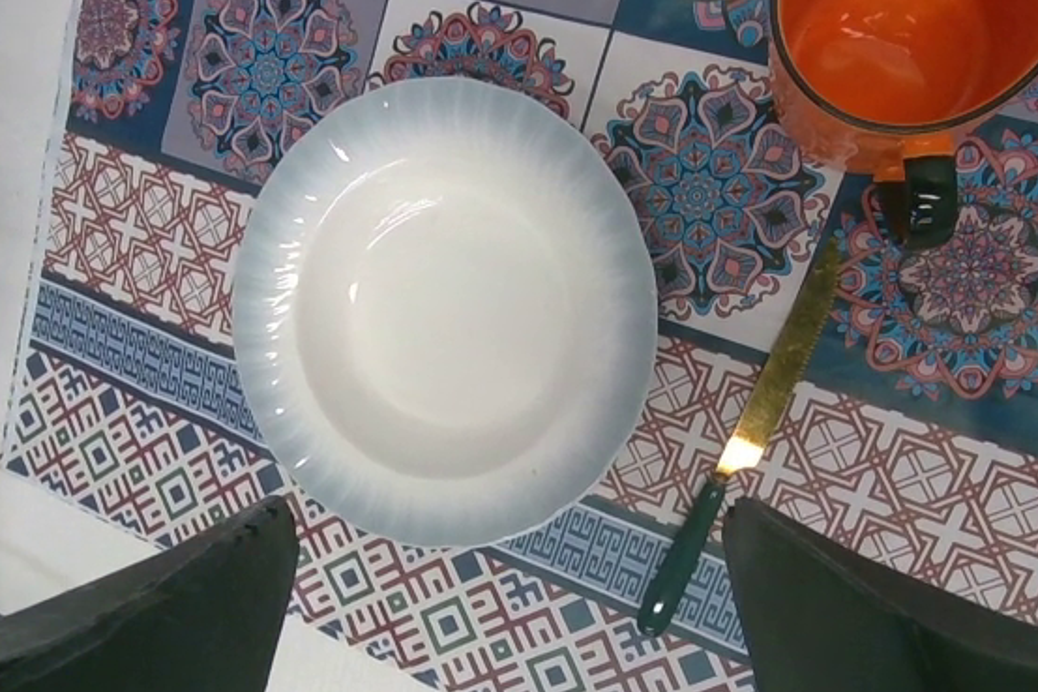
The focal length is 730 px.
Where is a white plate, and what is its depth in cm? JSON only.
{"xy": [446, 297], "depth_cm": 35.6}
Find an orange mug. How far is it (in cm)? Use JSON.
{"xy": [892, 62], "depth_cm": 29.1}
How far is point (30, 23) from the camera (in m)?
0.426
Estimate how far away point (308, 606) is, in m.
0.413
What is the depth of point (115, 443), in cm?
44.3
